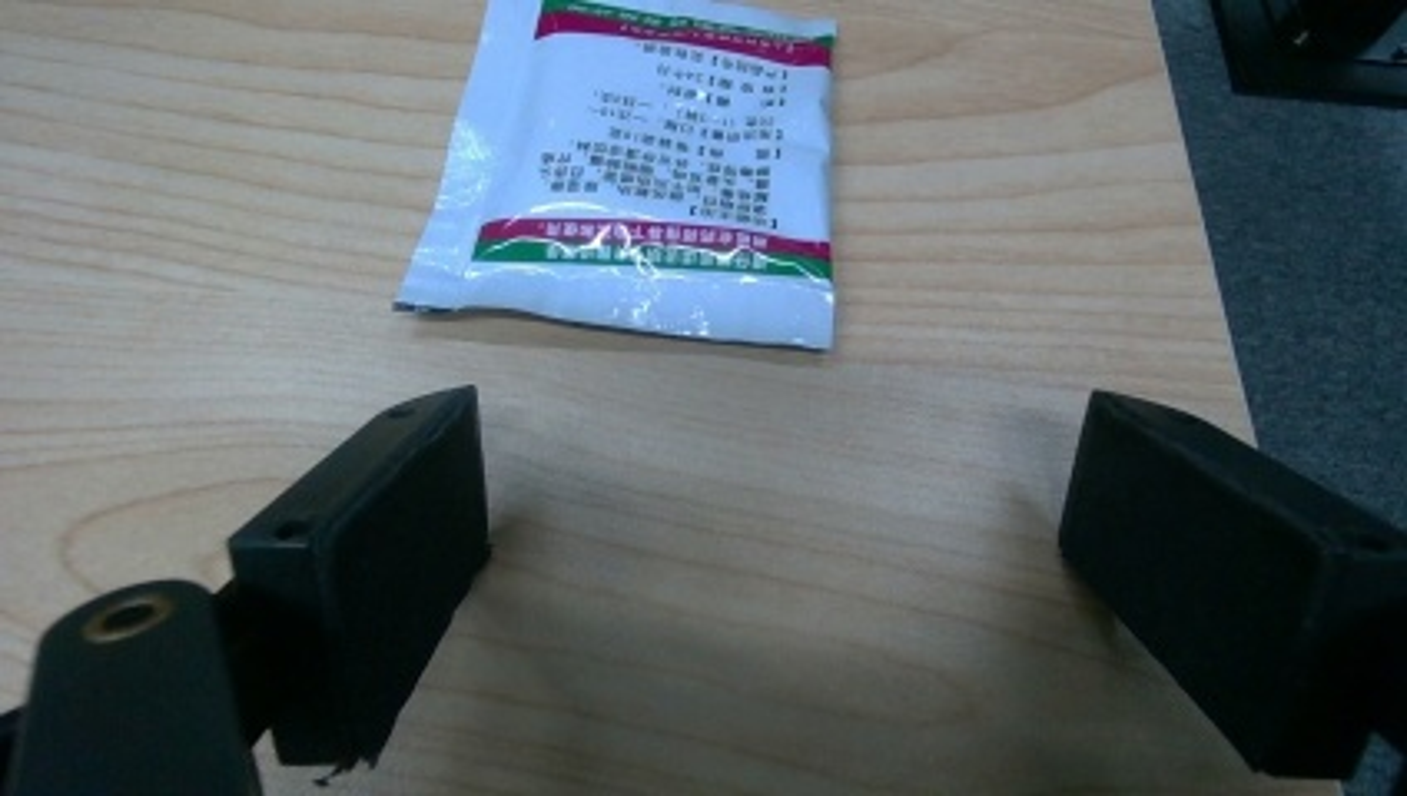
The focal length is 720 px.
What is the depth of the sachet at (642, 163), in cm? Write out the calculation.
Real span ≈ 7.0 cm
Endpoints: (448, 144), (827, 182)
Span in the image = √((827 - 448)² + (182 - 144)²) = 381 px
Depth = focal length × real span / span in the image = 720 × 7.0 / 381 = 13.2 cm
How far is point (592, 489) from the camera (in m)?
0.106
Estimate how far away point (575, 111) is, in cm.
12.9
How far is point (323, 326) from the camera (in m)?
0.119
